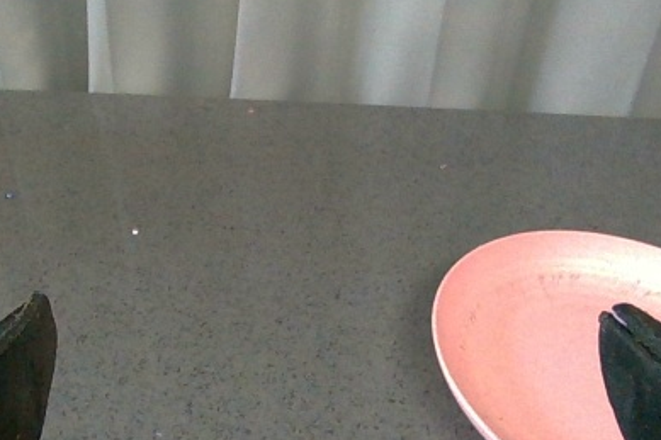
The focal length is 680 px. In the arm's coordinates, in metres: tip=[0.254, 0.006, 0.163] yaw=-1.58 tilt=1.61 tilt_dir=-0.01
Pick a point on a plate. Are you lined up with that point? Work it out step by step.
Plate: pixel (534, 342)
Where the gripper would land if lowered straight down: below the picture
Offset right in the picture ≈ 0.170 m
Offset up in the picture ≈ 0.248 m
Picture right, in the arm's axes = (cos(yaw), sin(yaw)) = (cos(-1.58), sin(-1.58)) = (-0.009, -1.000)
Picture up, in the arm's axes = (-sin(yaw), cos(yaw)) = (1.000, -0.009)
Move = offset right * picture right + offset up * picture up = 0.170 * (-0.009, -1.000) + 0.248 * (1.000, -0.009) = (0.246, -0.172) m
Target = tip + move = (0.254, 0.006) + (0.246, -0.172) = (0.500, -0.166) m
Length of the move = sqrt(0.246^2 + (-0.172)^2) = 0.300 m
Lined up (within 0.02 m)? 0.300 >= 0.02, so no
